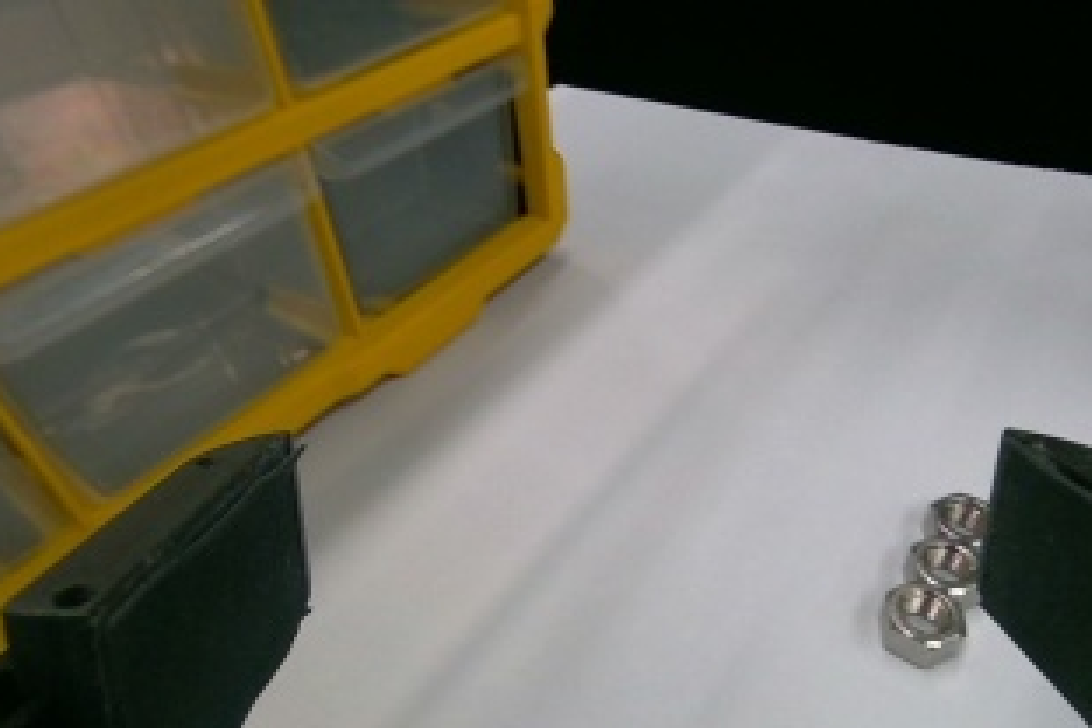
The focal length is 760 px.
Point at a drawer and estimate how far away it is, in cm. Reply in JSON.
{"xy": [134, 341], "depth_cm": 23.8}
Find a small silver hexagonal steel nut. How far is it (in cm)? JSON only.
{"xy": [957, 519], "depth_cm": 24.6}
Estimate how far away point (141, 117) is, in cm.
21.5
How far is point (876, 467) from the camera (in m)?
0.270
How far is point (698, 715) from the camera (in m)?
0.207
